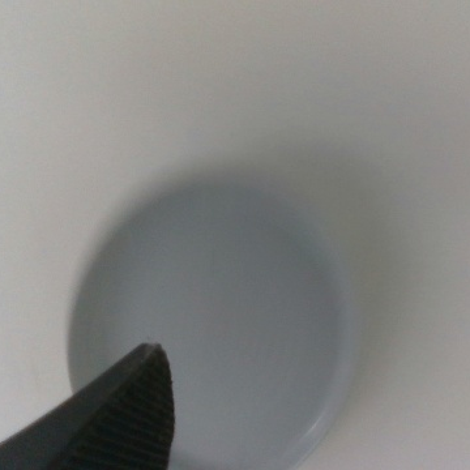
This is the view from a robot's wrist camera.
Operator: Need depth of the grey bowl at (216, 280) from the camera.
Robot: The grey bowl sits about 40.0 cm away.
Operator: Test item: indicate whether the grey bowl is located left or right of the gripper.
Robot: Left, judging by the image.
